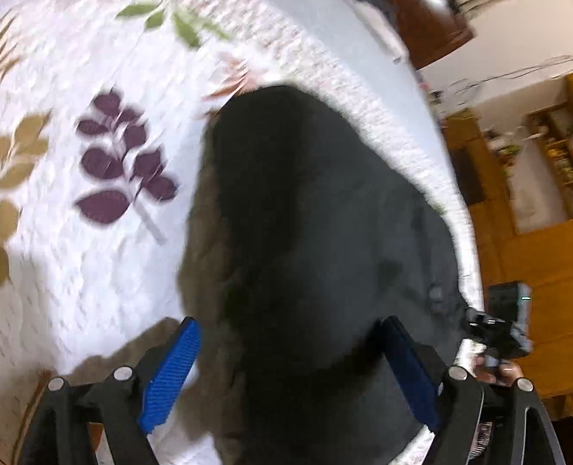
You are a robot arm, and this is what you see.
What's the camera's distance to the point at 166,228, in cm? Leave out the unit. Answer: 11.6
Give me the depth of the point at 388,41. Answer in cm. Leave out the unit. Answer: 78.8
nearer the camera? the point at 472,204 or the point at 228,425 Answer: point at 228,425
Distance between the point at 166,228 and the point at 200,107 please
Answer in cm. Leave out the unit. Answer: 8.8
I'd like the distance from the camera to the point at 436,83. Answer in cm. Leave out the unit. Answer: 156.5
